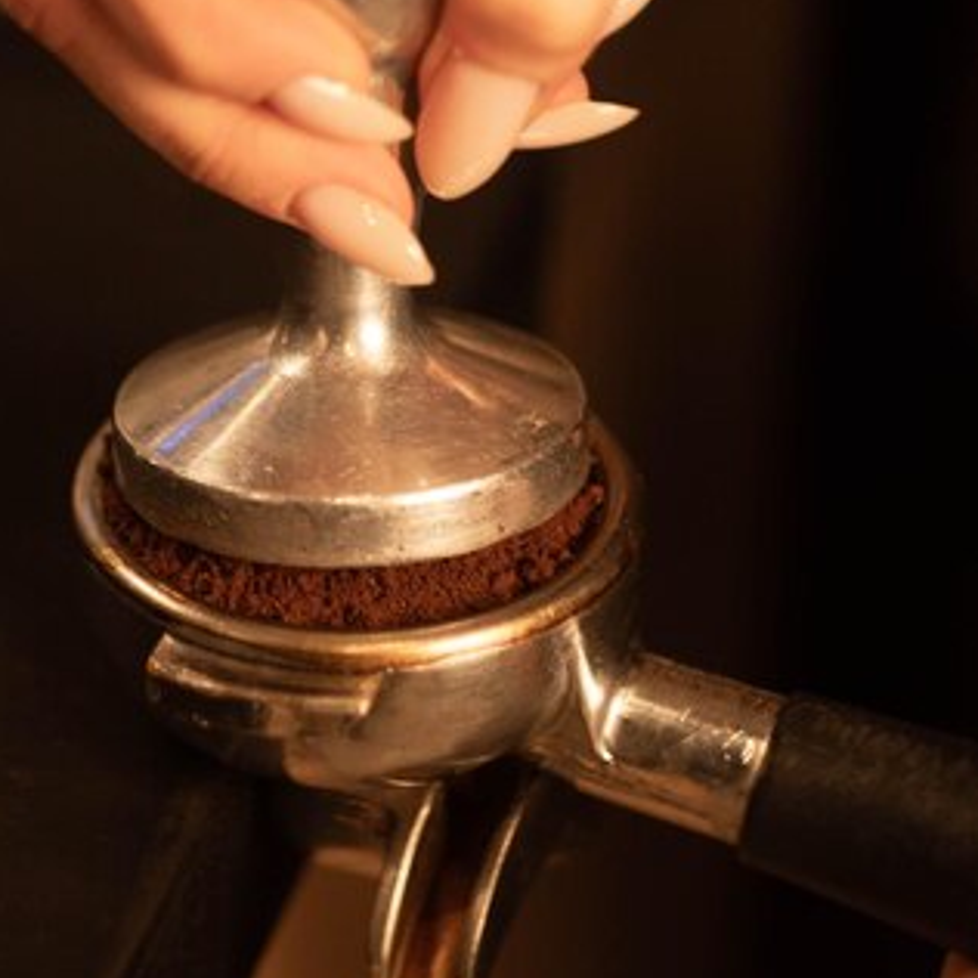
What size is the metal rim at (372, 645) along its longest edge? Report lengths in centimeters. Tell me briefly.

About 6.5cm, I think.

